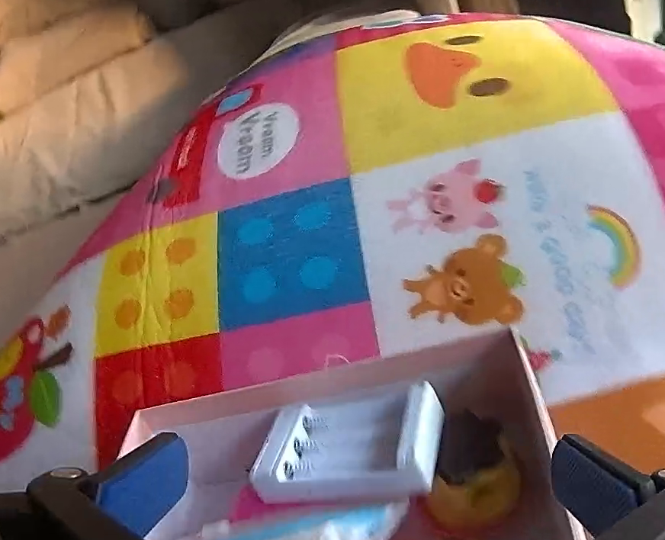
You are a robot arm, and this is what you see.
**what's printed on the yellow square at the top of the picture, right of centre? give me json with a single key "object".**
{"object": "cartoon duck face"}

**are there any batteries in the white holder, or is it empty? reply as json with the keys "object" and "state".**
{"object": "white holder", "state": "empty"}

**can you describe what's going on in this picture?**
a gripper with blue pads is positioned over a pale pink box holding a white battery holder and a few other small things. behind it is a bright patchwork-style surface printed with cartoon animals, a rainbow and colourful squares. there's some beige, cushiony-looking material in the top left.

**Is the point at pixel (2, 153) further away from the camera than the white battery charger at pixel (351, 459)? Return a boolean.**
True

